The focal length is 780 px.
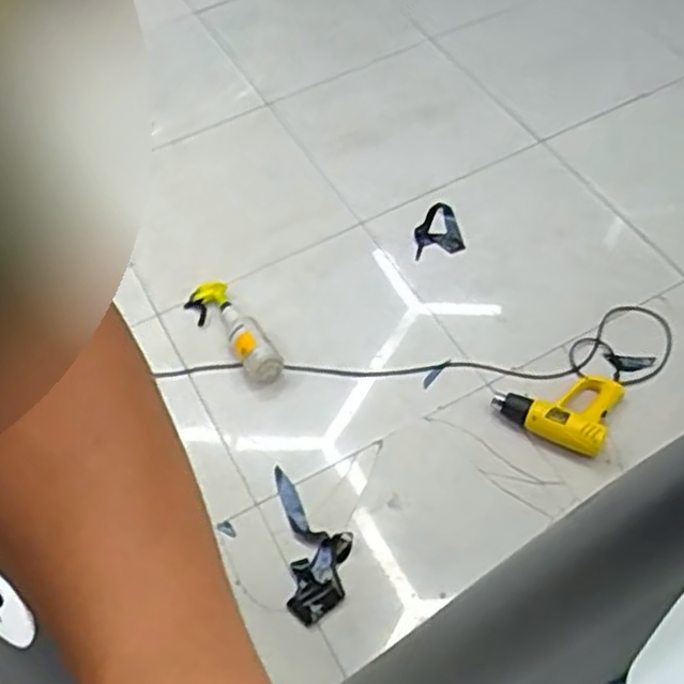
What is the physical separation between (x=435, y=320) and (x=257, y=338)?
1.503ft

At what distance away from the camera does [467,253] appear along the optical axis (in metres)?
2.101

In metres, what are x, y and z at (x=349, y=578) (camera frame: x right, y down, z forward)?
(0.016, 0.501, 1.642)

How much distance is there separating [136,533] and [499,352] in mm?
1725

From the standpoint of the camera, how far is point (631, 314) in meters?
1.993

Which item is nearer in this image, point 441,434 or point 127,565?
point 127,565

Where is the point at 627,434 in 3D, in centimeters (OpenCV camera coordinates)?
(64.5, 20.8, 175.6)

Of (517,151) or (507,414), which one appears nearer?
(507,414)

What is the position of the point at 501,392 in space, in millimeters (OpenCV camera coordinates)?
(380, 120, 1851)

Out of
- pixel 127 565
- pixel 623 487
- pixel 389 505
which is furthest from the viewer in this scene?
pixel 389 505

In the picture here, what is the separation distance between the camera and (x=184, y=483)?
29.6cm

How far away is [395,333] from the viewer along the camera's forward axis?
2.024m

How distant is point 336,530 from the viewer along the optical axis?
5.536ft

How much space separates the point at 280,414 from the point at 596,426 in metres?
0.729

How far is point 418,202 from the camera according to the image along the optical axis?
222.3 centimetres

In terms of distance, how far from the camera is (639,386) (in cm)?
182.0

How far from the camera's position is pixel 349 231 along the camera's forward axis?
2.313 m

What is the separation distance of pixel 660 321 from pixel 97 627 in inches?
74.79

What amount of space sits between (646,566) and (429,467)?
123.0 cm

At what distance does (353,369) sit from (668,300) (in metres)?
0.813

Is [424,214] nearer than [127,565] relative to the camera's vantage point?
No

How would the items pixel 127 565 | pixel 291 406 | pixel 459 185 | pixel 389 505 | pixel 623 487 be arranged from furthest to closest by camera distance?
pixel 459 185
pixel 291 406
pixel 389 505
pixel 623 487
pixel 127 565

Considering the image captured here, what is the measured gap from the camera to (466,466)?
1.754 meters
